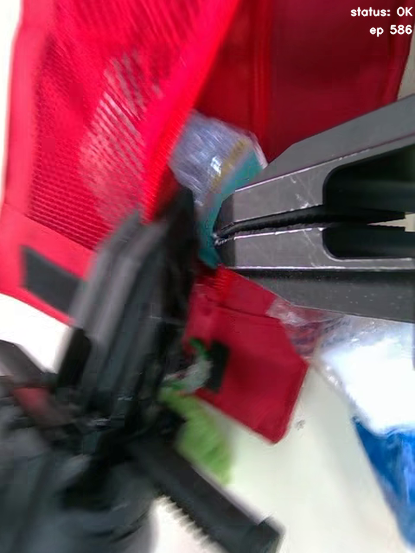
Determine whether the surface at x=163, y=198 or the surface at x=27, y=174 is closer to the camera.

The surface at x=163, y=198.

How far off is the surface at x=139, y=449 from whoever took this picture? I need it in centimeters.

About 9.8 centimetres.

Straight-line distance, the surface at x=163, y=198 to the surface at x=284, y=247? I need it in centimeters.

About 5.2 centimetres.

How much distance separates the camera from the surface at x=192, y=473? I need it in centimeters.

About 9.5 centimetres.

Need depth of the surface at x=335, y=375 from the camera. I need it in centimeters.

About 10.9 centimetres.

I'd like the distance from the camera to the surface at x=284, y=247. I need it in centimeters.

About 6.3 centimetres.

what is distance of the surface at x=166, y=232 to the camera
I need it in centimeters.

About 9.4 centimetres.

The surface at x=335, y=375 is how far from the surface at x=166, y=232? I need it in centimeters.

About 7.1 centimetres.

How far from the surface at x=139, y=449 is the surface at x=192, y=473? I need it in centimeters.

About 1.7 centimetres.

